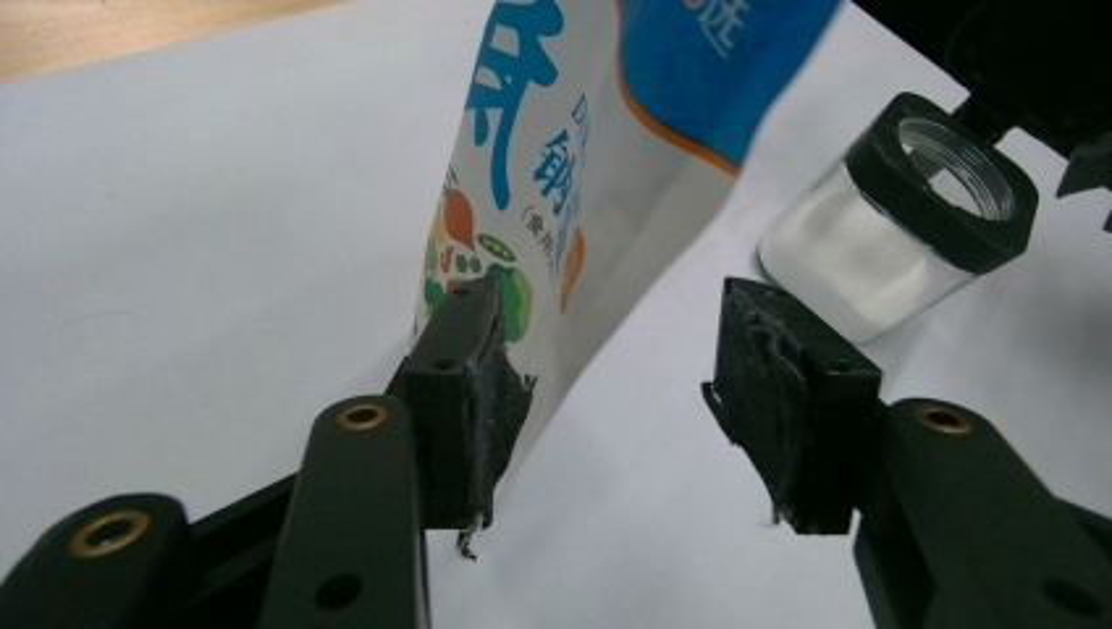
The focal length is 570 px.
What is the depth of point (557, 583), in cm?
17.7
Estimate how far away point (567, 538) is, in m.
0.185
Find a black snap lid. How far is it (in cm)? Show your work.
Location: (974, 237)
Edge pixels: (868, 128), (1024, 245)
Size in pixels = √((1024 − 868)² + (245 − 128)²) = 195 px
True size ≈ 7.2 cm
Distance = focal length × true size / size in pixels = 570 × 7.2 / 195 = 21.0 cm
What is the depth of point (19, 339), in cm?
16.6
